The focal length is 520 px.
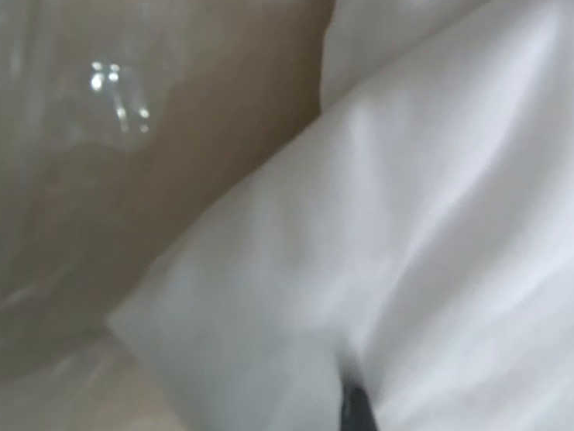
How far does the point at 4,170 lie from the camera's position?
0.073 m

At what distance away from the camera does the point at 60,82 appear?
0.229 feet

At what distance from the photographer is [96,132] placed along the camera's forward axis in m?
0.076

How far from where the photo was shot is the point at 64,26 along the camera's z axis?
0.217ft

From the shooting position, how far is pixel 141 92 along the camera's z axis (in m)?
0.075

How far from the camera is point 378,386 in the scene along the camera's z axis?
119mm

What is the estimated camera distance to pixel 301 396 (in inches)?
3.66

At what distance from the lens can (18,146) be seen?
72 millimetres

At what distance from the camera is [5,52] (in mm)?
65
